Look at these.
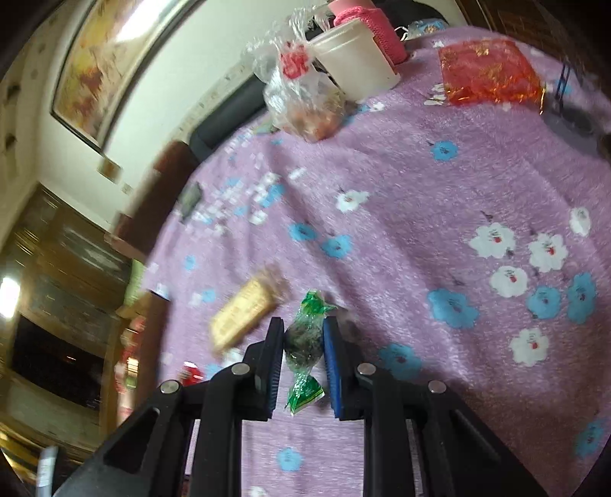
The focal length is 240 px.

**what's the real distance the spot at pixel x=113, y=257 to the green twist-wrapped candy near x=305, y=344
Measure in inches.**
It's about 141.0 in.

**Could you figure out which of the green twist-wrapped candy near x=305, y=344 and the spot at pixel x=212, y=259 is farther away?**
Probably the spot at pixel x=212, y=259.

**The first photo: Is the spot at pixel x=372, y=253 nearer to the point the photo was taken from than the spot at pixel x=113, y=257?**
yep

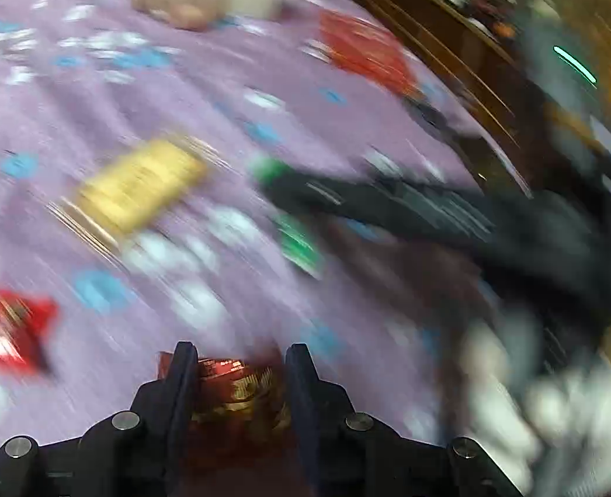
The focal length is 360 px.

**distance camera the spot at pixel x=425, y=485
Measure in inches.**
I'd say 2.6 in.

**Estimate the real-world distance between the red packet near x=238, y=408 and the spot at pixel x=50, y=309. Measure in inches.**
Roughly 3.6 in in a straight line.

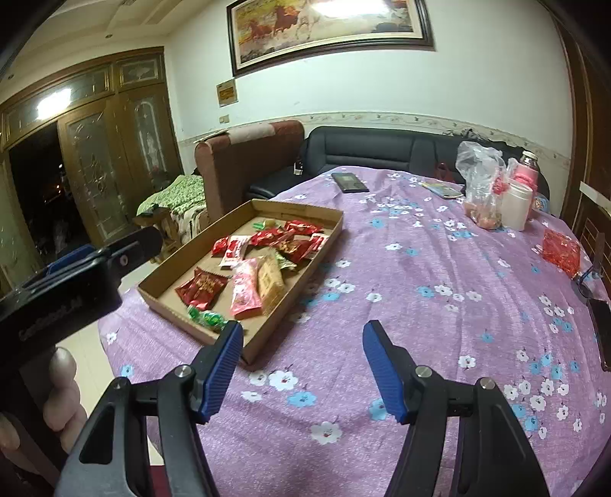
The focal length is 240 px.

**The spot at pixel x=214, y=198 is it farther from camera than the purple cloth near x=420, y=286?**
yep

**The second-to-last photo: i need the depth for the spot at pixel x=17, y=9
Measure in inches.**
Around 8.8 in.

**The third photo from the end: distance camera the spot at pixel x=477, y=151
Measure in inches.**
4.7 in from the camera.

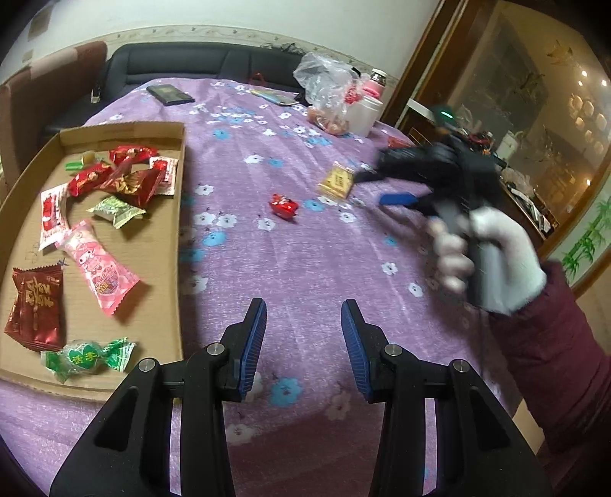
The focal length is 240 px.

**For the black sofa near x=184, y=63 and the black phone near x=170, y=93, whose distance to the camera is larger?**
The black sofa, I'd say.

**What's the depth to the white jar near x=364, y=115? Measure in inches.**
The depth is 18.9 in.

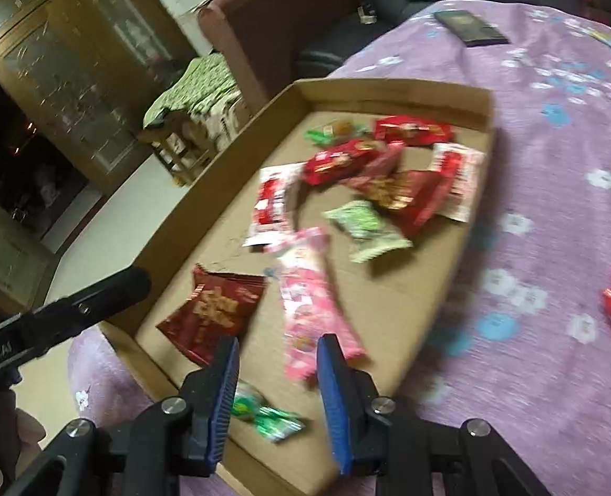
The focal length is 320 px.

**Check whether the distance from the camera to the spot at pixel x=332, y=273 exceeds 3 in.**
yep

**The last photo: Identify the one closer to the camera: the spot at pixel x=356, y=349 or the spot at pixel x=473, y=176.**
The spot at pixel x=356, y=349 sits closer.

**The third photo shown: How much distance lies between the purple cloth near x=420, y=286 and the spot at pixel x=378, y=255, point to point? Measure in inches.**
Straight line: 3.6 in.

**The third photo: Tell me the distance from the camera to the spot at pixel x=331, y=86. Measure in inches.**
Around 59.4 in.

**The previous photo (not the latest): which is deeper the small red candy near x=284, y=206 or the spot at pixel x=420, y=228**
It's the spot at pixel x=420, y=228.

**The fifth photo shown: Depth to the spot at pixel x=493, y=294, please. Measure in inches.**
Looks like 6.3 in.

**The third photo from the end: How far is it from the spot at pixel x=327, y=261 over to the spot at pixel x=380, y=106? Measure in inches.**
The distance is about 67.0 in.

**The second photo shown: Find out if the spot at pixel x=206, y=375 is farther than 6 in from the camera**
nope

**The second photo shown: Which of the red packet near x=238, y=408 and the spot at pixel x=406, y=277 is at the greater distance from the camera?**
The spot at pixel x=406, y=277 lies farther out.

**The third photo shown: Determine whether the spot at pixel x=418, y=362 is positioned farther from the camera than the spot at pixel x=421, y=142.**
nope

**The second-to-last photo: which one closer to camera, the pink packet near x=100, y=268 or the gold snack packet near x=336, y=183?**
The pink packet is nearer.

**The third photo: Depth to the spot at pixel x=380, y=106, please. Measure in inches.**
It's about 56.4 in away.

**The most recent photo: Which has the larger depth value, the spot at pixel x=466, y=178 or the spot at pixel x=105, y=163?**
Looks like the spot at pixel x=105, y=163.

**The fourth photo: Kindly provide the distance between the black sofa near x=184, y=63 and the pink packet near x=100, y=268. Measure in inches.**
Roughly 59.8 in in a straight line.

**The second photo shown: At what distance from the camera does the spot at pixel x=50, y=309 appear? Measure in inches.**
Around 4.8 in.

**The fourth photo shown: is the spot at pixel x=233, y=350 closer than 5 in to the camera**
yep

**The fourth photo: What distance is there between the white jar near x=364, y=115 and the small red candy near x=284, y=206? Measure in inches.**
About 15.8 in, straight-line.

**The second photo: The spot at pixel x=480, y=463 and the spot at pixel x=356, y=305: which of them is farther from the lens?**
The spot at pixel x=356, y=305, I'd say.

